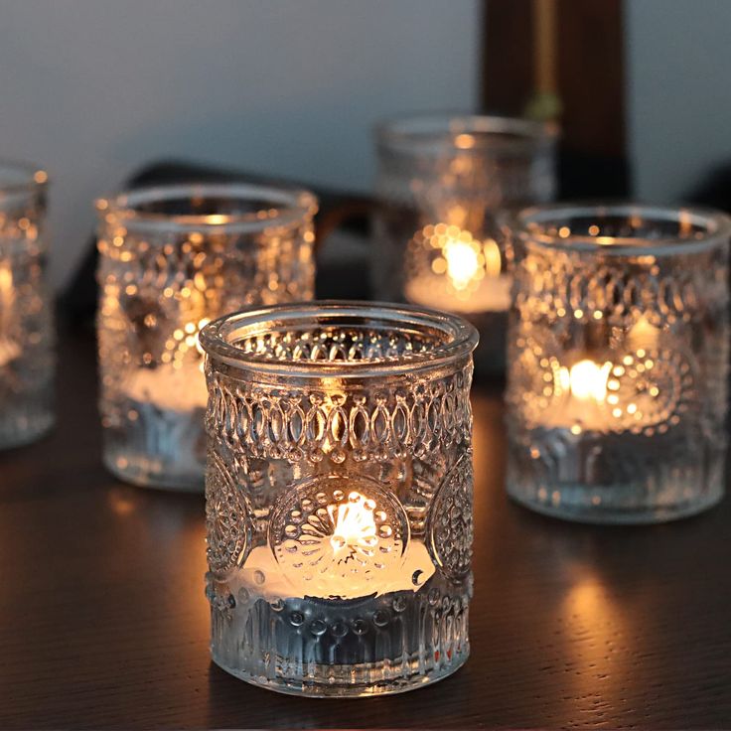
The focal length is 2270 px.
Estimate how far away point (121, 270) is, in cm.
71.8
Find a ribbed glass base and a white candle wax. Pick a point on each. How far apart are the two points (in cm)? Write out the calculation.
Ribbed glass base: pixel (342, 641), depth ≈ 54.8 cm
White candle wax: pixel (339, 560), depth ≈ 54.9 cm
Offset across the image ≈ 1.9 cm
Depth offset = 54.9 - 54.8 = 0.1 cm
Total distance = √(offset across the image² + depth offset²) = √(1.9² + 0.1²) = 1.9 cm
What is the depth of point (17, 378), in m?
0.761
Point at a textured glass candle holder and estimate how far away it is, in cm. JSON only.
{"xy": [338, 496], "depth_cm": 54.8}
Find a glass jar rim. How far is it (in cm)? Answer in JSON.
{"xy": [336, 316], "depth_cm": 59.0}
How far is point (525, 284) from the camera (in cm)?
68.4
